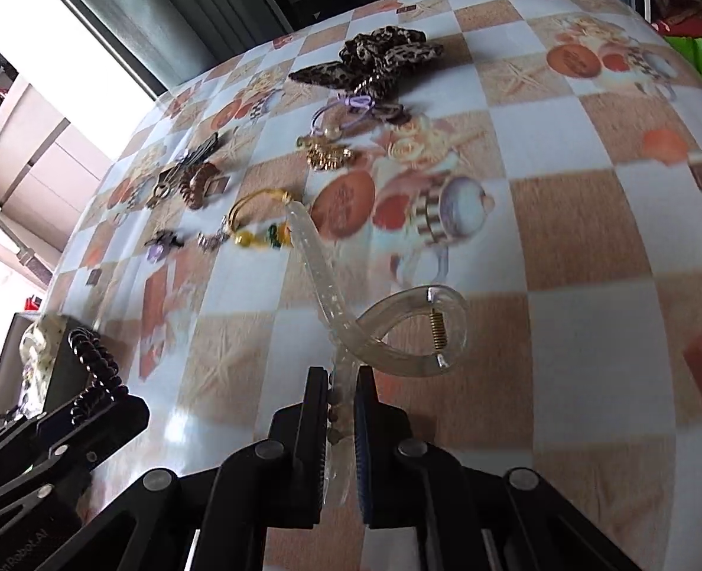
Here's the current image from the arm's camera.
Question: State how much farther from the camera the surface at [29, 217] is than the surface at [585, 255]. I need it in centimeters. Roughly is fine.
Answer: Estimated 104 cm.

Question: Camera-to-surface at [410, 61] range? I need it in centimeters. Roughly is fine.
Answer: The depth is 22 cm.

Question: What is the depth value of the surface at [517, 285]? I need it in centimeters. Roughly is fine.
Answer: I'd estimate 15 cm.

Question: Camera distance of the surface at [455, 384]? I need it in centimeters. Roughly is fine.
Answer: The surface at [455, 384] sits about 14 cm away.

